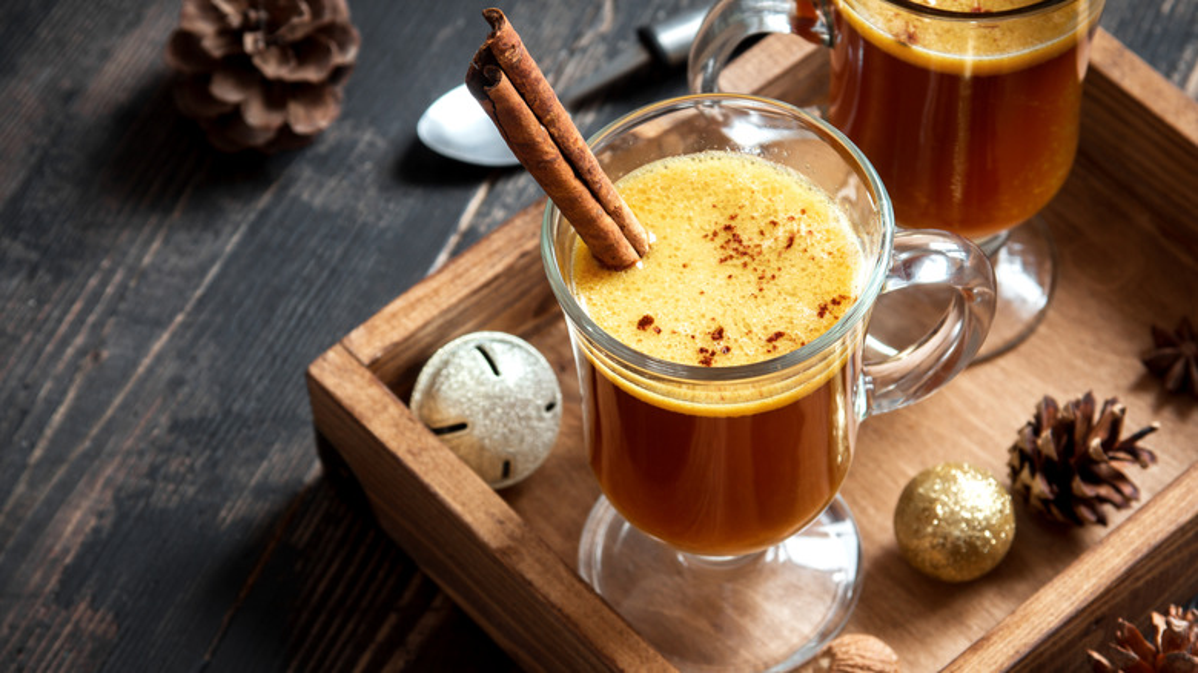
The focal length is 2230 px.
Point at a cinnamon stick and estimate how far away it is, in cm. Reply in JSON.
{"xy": [552, 145], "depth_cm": 49.4}
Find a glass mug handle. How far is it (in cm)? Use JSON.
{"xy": [948, 331], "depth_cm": 53.4}
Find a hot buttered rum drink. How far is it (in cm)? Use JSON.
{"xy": [722, 315], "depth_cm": 50.6}
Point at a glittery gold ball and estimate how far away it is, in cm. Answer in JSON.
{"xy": [954, 521], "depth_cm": 55.5}
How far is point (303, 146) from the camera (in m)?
0.712
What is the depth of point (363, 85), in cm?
72.8
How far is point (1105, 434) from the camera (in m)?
0.569
